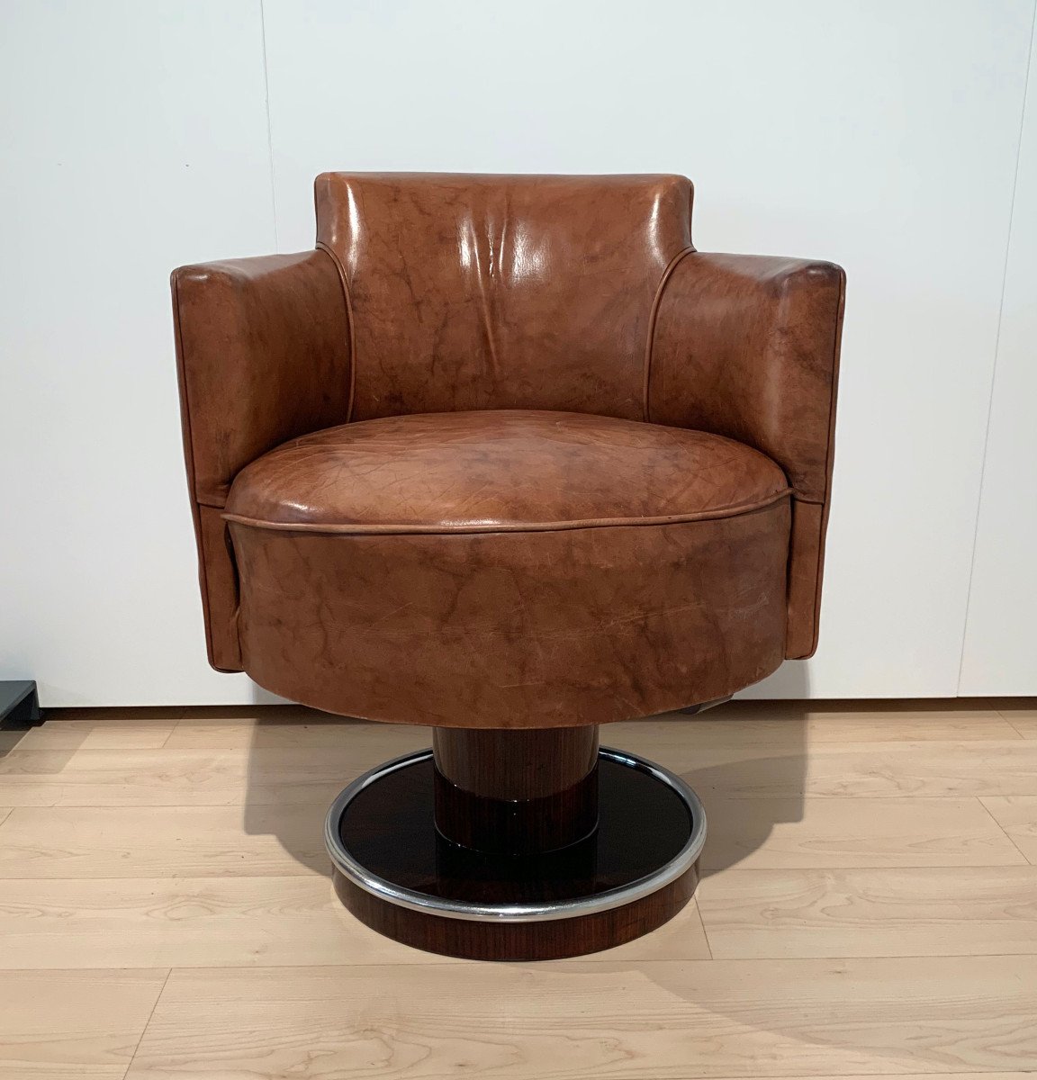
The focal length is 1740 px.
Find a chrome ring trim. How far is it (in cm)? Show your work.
Pixel: (515, 908)
Edge pixels: (334, 859), (700, 853)
Size in pixels = sqrt((700 - 334)^2 + (859 - 853)^2) = 366 px
True size ≈ 37.5 cm
Distance from the camera = focal length * true size / size in pixels = 1740 * 37.5 / 366 = 178.3 cm
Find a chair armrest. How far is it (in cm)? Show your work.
Pixel: (252, 390)
Edge pixels: (210, 662), (277, 257)
Size in pixels = sqrt((277 - 210)^2 + (662 - 257)^2) = 411 px
True size ≈ 40.4 cm
Distance from the camera = focal length * true size / size in pixels = 1740 * 40.4 / 411 = 171.0 cm
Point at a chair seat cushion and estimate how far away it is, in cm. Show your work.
Pixel: (509, 567)
Edge pixels: (237, 567), (785, 567)
Size in pixels = 785 - 237 = 548 px
True size ≈ 50.4 cm
Distance from the camera = focal length * true size / size in pixels = 1740 * 50.4 / 548 = 160.0 cm
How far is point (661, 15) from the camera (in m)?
2.135
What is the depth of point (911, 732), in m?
2.306
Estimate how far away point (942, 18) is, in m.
2.134
